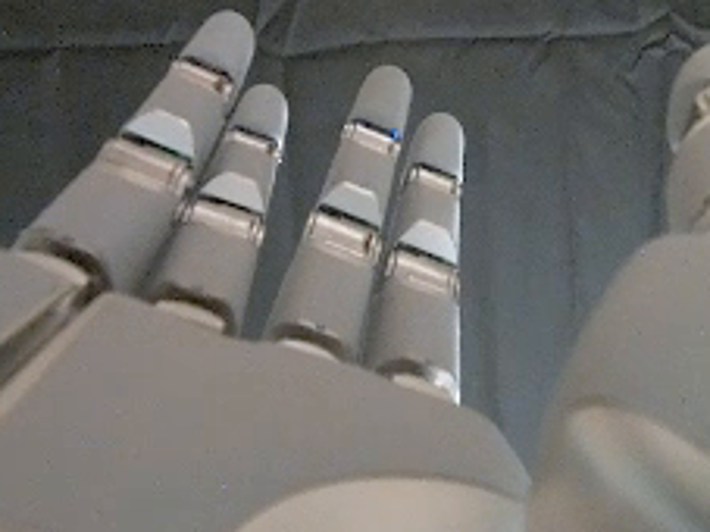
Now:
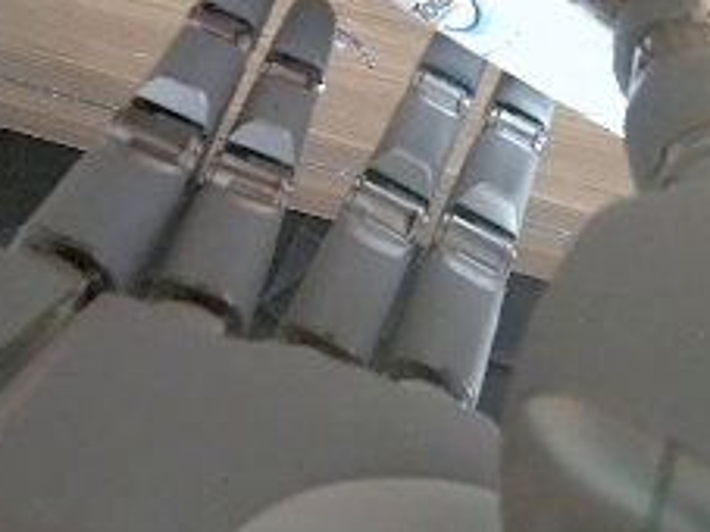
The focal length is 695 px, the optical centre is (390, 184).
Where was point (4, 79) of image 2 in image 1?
out of view
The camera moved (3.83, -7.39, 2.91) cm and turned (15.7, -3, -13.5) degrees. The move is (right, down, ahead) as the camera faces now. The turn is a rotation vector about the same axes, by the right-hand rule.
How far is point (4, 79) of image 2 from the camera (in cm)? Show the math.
Same point in image 1: out of view, so can't triangulate
Depth ≈ 43.5 cm
